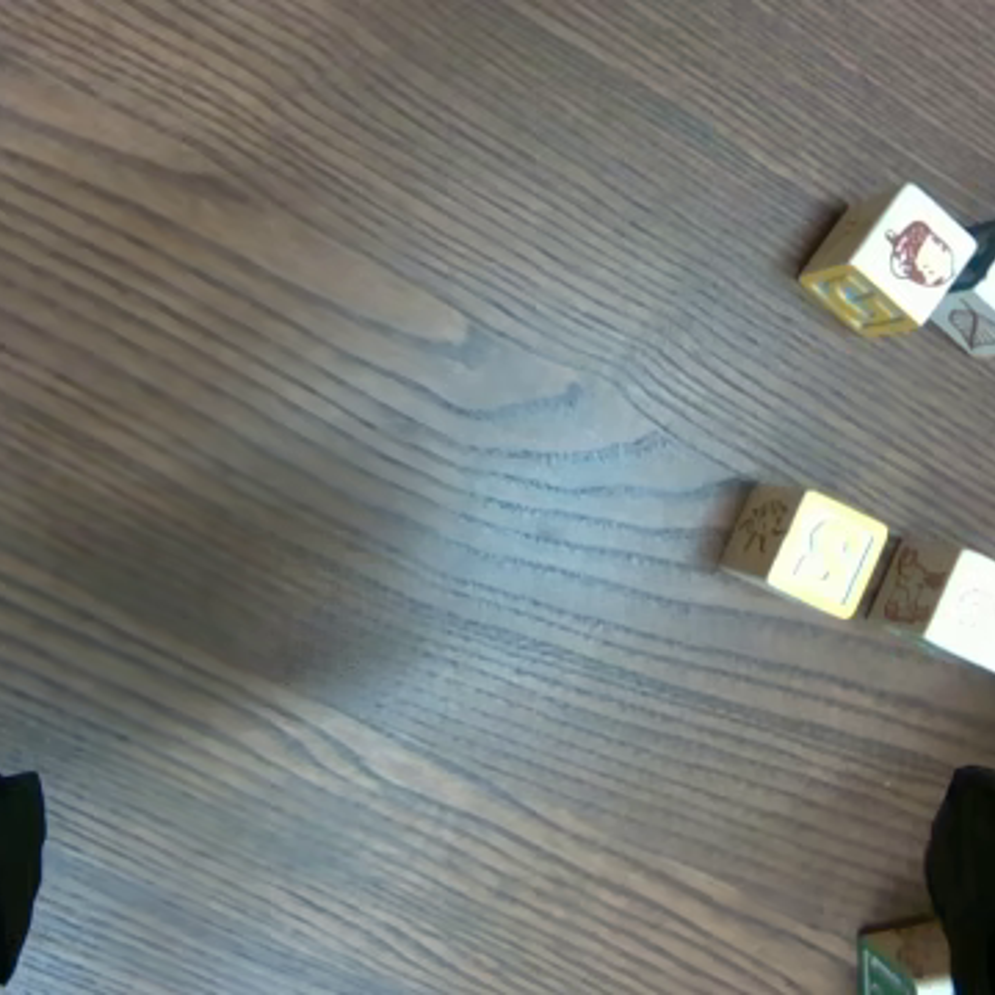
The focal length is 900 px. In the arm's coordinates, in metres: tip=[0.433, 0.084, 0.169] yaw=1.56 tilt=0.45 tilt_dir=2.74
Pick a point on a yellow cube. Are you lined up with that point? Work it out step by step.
Yellow cube: pixel (808, 543)
Going straight down, the gripper lands at: (340, 587)
Gap right in the image ≈ 0.133 m
Gap up in the image ≈ 0.016 m
Image right, in the arm's axes = (cos(yaw), sin(yaw)) = (cos(1.56), sin(1.56)) = (0.011, 1.000)
Image up, in the arm's axes = (-sin(yaw), cos(yaw)) = (-1.000, 0.011)
Move = gap right * image right + gap up * image up = 0.133 * (0.011, 1.000) + 0.016 * (-1.000, 0.011) = (-0.015, 0.133) m
Goal = tip + move = (0.433, 0.084) + (-0.015, 0.133) = (0.418, 0.217) m
Distance to move = sqrt((-0.015)^2 + 0.133^2) = 0.134 m
Lined up (within 0.02 m)? 0.134 >= 0.02, so no
